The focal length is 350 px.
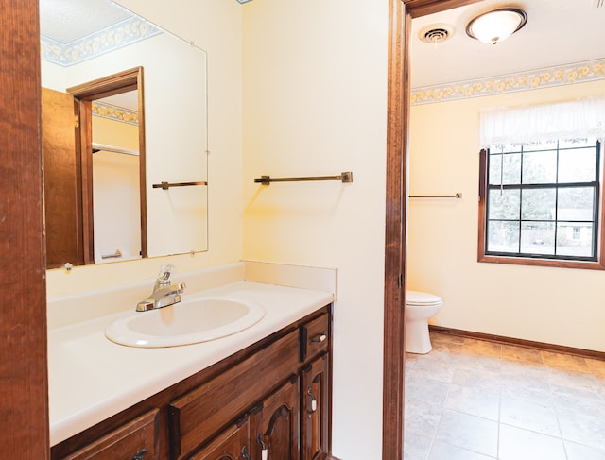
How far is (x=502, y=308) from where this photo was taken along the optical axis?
10.0ft

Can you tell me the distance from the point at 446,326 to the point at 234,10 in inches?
120

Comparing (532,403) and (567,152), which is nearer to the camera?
(532,403)

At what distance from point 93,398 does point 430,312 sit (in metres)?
2.60

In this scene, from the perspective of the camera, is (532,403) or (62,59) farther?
(532,403)

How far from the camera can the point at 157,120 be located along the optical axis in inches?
55.9

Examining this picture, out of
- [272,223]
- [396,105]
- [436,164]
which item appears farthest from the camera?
[436,164]

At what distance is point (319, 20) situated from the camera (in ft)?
5.21

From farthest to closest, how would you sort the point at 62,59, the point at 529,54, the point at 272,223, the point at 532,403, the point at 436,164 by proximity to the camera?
the point at 436,164 > the point at 529,54 > the point at 532,403 > the point at 272,223 > the point at 62,59

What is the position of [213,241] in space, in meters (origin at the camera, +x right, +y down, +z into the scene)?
(-0.43, 0.05, 1.67)

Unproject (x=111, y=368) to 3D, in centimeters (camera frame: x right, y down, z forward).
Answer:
(-44, 32, 80)

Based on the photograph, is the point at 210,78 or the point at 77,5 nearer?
the point at 77,5

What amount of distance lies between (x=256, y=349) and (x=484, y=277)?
2.67 metres

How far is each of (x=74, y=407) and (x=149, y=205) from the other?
2.96ft

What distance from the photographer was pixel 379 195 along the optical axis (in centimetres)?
147

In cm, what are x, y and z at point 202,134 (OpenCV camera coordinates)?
(-46, -44, 161)

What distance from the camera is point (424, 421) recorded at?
6.41 ft

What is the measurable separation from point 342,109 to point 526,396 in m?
2.11

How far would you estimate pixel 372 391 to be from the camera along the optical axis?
1509 mm

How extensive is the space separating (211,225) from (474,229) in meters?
2.44

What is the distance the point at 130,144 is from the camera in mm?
1337

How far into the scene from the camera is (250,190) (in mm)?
1808

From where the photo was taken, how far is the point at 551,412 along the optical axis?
2027mm
